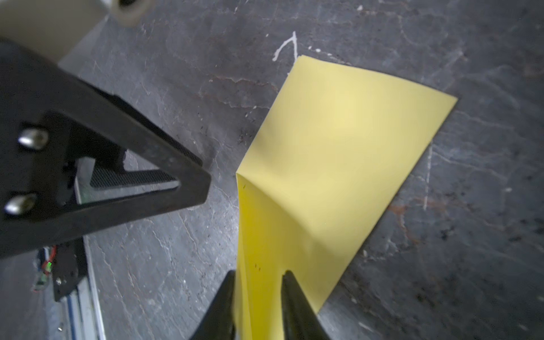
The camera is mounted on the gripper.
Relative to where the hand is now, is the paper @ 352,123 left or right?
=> right
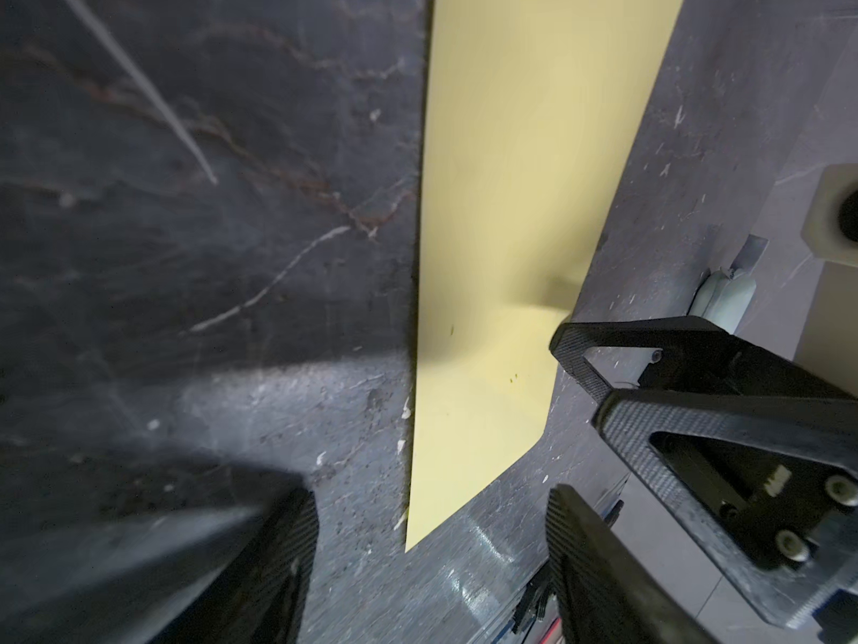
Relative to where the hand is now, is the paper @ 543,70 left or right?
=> right
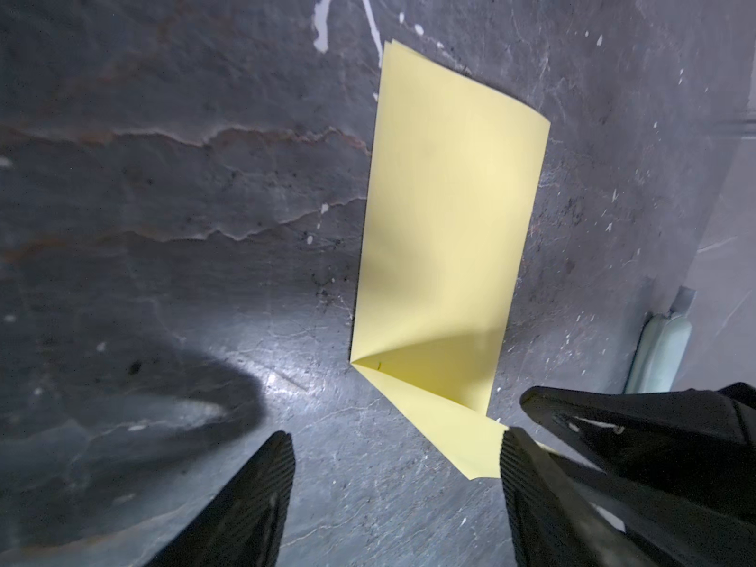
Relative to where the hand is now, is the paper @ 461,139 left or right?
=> right
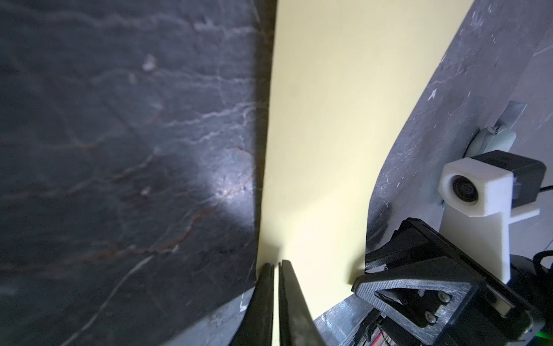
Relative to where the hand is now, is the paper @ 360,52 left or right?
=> right
